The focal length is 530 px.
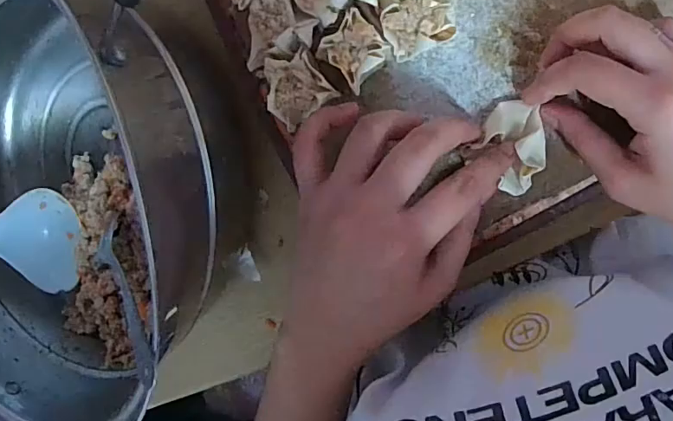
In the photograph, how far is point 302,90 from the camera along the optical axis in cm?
27.8

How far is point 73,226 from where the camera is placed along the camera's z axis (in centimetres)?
36.4

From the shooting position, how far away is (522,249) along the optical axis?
0.310 metres

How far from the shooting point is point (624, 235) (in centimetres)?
31.3

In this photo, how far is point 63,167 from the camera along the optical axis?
36.0cm

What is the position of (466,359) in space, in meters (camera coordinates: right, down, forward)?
(0.060, 0.074, 0.248)

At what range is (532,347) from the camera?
0.237 m

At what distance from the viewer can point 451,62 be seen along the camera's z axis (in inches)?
10.83

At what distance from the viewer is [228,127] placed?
31.6 centimetres

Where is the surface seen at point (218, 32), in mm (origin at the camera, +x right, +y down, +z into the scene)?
(-75, -100, 300)

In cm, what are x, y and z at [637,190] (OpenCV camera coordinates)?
(14.2, -0.7, 22.4)

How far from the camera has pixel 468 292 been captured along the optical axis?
1.076 feet
